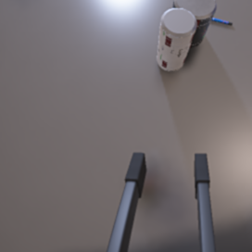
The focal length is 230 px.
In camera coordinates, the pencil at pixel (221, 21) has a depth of 42 cm.
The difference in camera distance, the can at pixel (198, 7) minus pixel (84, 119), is -10 cm.
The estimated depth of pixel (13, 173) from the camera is 42 cm.
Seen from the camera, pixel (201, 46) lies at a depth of 42 cm.
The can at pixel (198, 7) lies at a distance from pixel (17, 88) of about 39 cm.
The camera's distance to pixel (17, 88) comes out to 45 cm.
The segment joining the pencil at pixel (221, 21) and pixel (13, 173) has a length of 53 cm.
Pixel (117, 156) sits 41 cm from the camera.
